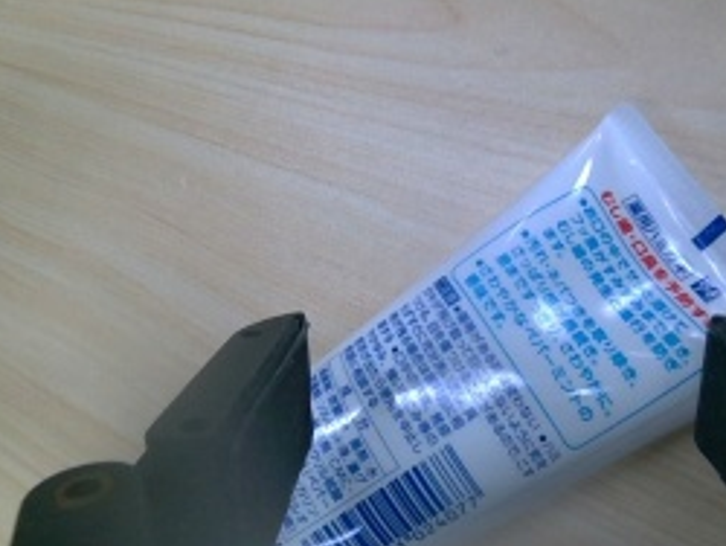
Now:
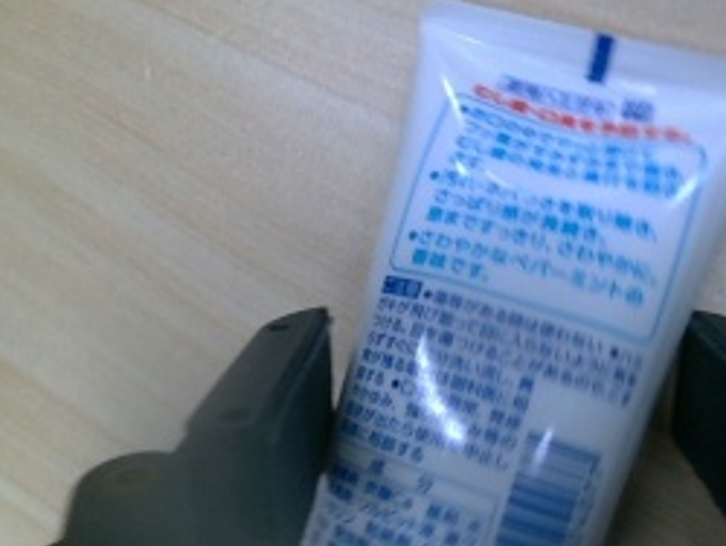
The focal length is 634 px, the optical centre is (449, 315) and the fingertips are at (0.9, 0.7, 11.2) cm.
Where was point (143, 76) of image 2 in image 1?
[180, 184]
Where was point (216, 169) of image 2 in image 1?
[232, 247]
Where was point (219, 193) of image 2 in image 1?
[235, 264]
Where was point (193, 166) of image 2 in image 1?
[216, 247]
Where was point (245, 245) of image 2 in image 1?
[256, 302]
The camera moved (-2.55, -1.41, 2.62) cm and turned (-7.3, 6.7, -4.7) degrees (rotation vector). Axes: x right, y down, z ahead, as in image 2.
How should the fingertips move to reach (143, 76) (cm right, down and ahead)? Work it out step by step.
Same point in image 1: (180, 184)
Lens distortion: small
Corrected for the turn = (180, 184) rotated by (7.3, -6.7, 4.7) degrees = (91, 59)
Disparity in x = 91 − 143 = -52 px
Pixels from centre = 91 − 449 = -358 px
Depth = (focal length × move right − pixels from centre × move ahead) / disparity = (634 × (-2.55) − (-358) × 2.62) / (-52) = (-1616.7 − (-937.96)) / (-52) = -678.74 / (-52) = 13.1 cm
Right of the camera = (x − centre x) × depth / focal length = (143 − 449) × 13.1 / 634 = -6.3 cm
Down from the camera = (y − centre y) × depth / focal length = (76 − 315) × 13.1 / 634 = -4.9 cm
Offset = (right, down, depth) − fingertips = (-6.3, -4.9, 13.1) − (0.9, 0.7, 11.2) = (-7.2, -5.6, 1.9) cm
Would the fingertips close on that exact spot? no
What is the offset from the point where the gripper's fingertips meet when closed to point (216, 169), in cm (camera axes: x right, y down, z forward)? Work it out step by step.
Same point in image 1: (232, 247)
Lens distortion: small
Corrected for the turn = (232, 247) rotated by (7.3, -6.7, 4.7) degrees = (149, 136)
Disparity in x = 149 − 216 = -67 px
Pixels from centre = 149 − 449 = -300 px
Depth = (focal length × move right − pixels from centre × move ahead) / disparity = (634 × (-2.55) − (-300) × 2.62) / (-67) = (-1616.7 − (-786)) / (-67) = -830.7 / (-67) = 12.4 cm
Right of the camera = (x − centre x) × depth / focal length = (216 − 449) × 12.4 / 634 = -4.6 cm
Down from the camera = (y − centre y) × depth / focal length = (169 − 315) × 12.4 / 634 = -2.9 cm
Offset = (right, down, depth) − fingertips = (-4.6, -2.9, 12.4) − (0.9, 0.7, 11.2) = (-5.5, -3.6, 1.2) cm
Would the fingertips close on that exact spot? no
